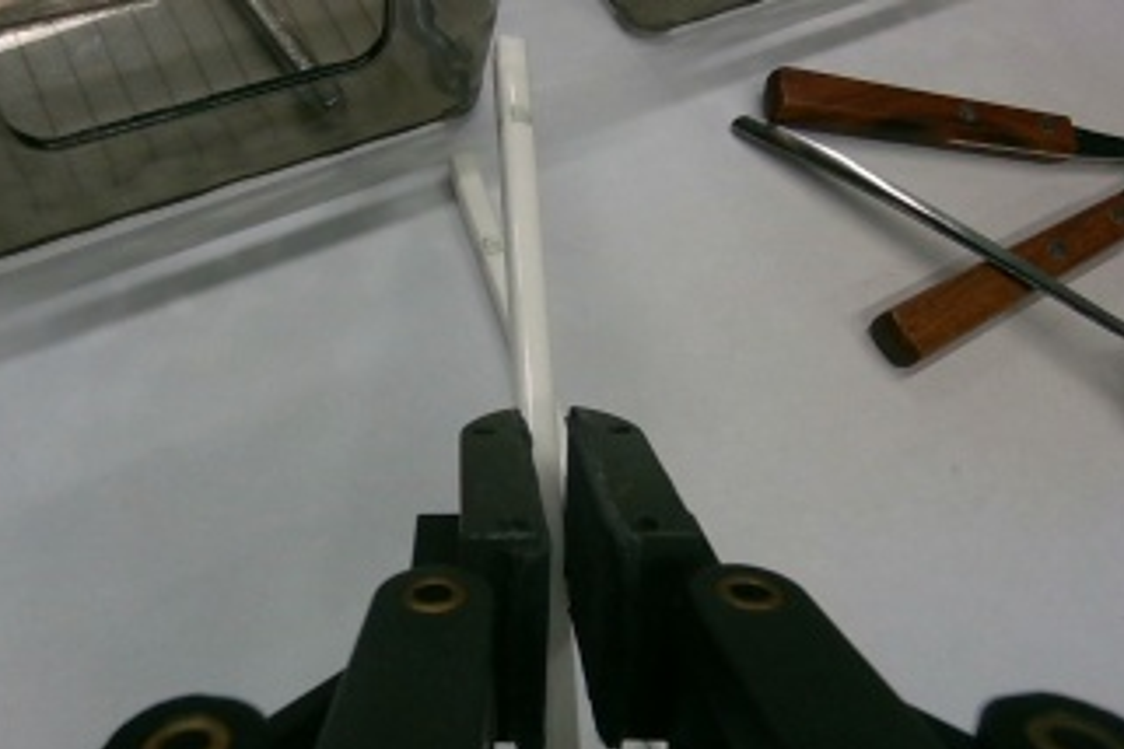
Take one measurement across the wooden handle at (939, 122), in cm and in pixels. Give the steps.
Actual span ≈ 9.8 cm
Endpoints: (765, 91), (1072, 146)
Apparent span = √((1072 - 765)² + (146 - 91)²) = 312 px
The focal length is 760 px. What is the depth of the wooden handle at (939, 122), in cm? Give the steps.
Depth = focal length · actual span / apparent span = 760 · 9.8 / 312 = 23.9 cm
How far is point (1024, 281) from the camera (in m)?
0.211
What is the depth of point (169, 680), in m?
0.158
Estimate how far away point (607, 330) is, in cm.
20.0
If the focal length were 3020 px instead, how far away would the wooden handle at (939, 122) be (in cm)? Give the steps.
Depth = focal length · actual span / apparent span = 3020 · 9.8 / 312 = 94.9 cm
